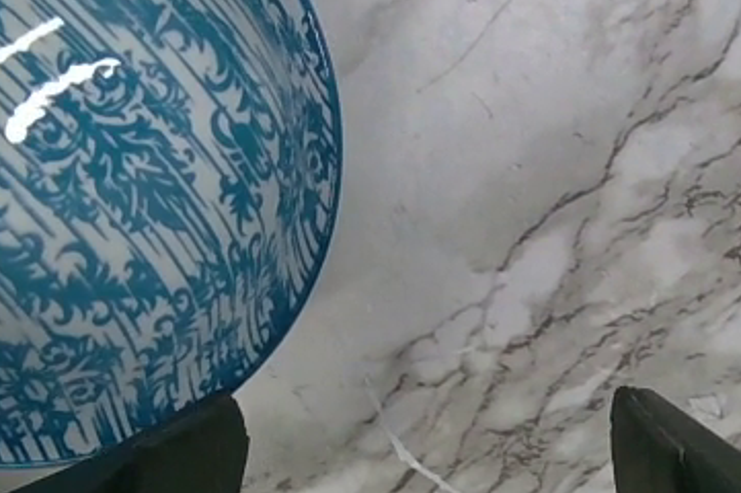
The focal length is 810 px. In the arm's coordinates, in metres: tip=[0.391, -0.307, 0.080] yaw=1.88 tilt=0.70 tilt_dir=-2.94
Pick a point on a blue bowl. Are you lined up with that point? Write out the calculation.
Blue bowl: at (72, 146)
Spot straight below the gripper: (413, 336)
Offset right in the image ≈ -0.071 m
Offset up in the image ≈ 0.048 m
Image right, in the arm's axes = (cos(yaw), sin(yaw)) = (cos(1.88), sin(1.88)) = (-0.304, 0.953)
Image up, in the arm's axes = (-sin(yaw), cos(yaw)) = (-0.953, -0.304)
Move = offset right × image right + offset up × image up = -0.071 × (-0.304, 0.953) + 0.048 × (-0.953, -0.304) = (-0.024, -0.082) m
Target = tip + move = (0.391, -0.307) + (-0.024, -0.082) = (0.367, -0.389) m
Length of the move = √((-0.024)² + (-0.082)²) = 0.085 m
Lined up (within 0.02 m)? 0.085 ≥ 0.02, so no
